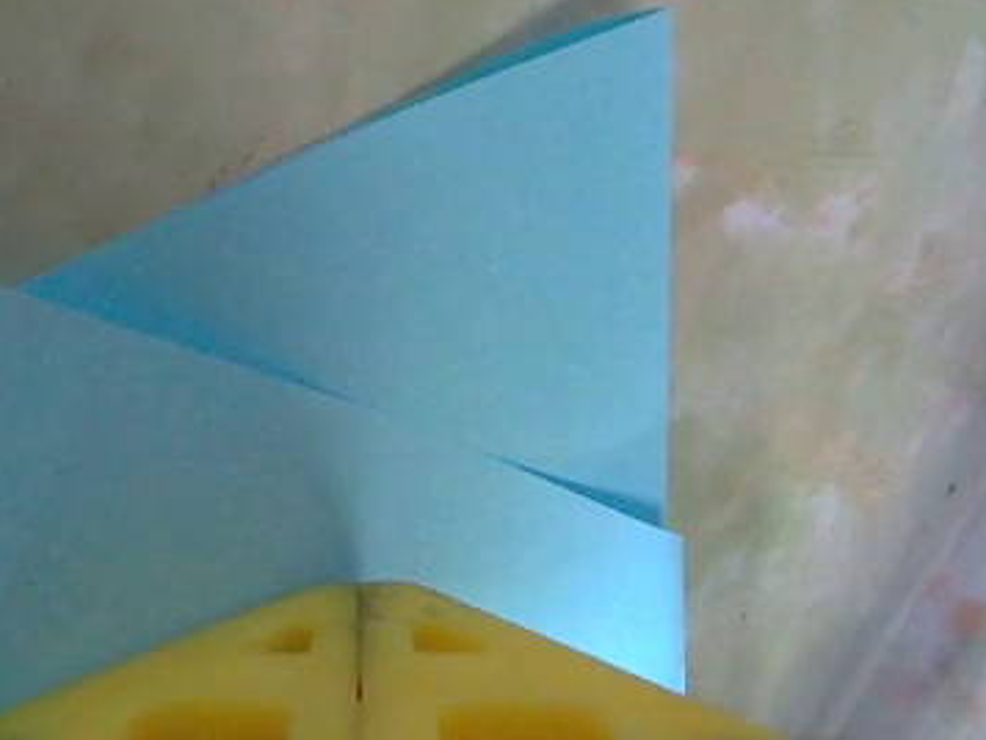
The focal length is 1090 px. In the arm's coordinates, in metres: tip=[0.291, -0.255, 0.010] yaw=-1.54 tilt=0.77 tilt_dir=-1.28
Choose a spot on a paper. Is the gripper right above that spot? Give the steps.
Paper: at (294, 396)
Spot straight below the gripper: (360, 570)
Offset right in the image ≈ -0.010 m
Offset up in the image ≈ 0.022 m
Image right, in the arm's axes = (cos(yaw), sin(yaw)) = (cos(-1.54), sin(-1.54)) = (0.031, -1.000)
Image up, in the arm's axes = (-sin(yaw), cos(yaw)) = (1.000, 0.031)
Move = offset right * image right + offset up * image up = -0.010 * (0.031, -1.000) + 0.022 * (1.000, 0.031) = (0.022, 0.011) m
Goal = tip + move = (0.291, -0.255) + (0.022, 0.011) = (0.313, -0.244) m
Length of the move = sqrt(0.022^2 + 0.011^2) = 0.025 m
Lined up (within 0.02 m)? 0.025 >= 0.02, so no
